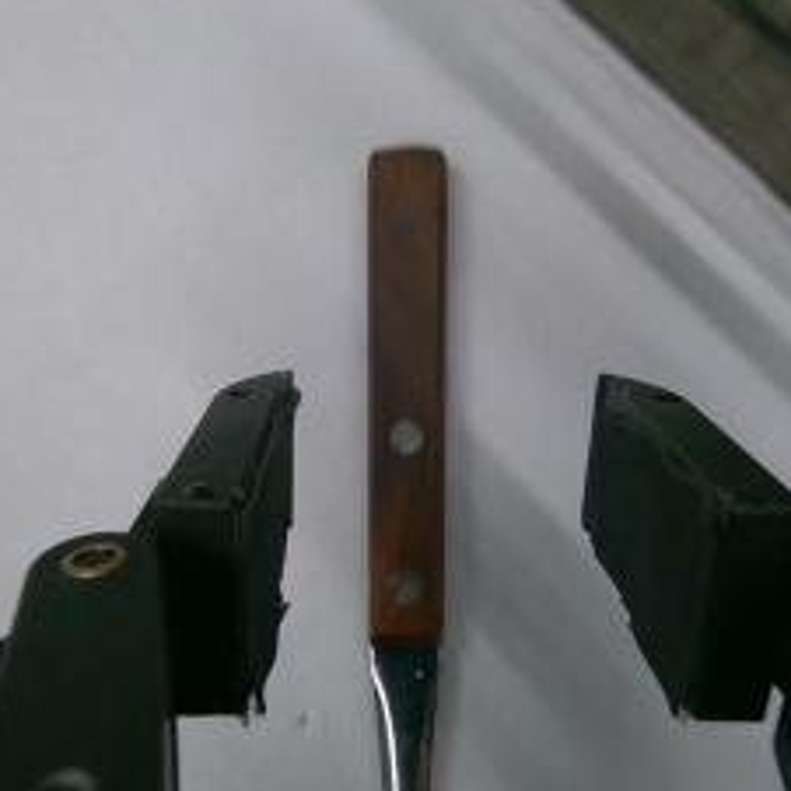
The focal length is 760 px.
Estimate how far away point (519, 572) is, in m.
0.143
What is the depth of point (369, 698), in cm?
13.8
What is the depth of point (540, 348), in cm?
15.2
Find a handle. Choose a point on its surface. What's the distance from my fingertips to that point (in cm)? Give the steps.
Where the fingertips would meet: at (427, 418), depth ≈ 11.2 cm
Handle: at (407, 390), depth ≈ 14.5 cm
Forward = object depth - fingertip depth = 14.5 - 11.2 = 3.3 cm
Right of the fingertips ≈ -0.1 cm
Down from the fingertips ≈ -0.4 cm
Straight-line distance = √(forward² + right² + down²) = √(3.3² + (-0.1)² + (-0.4)²) = 3.3 cm
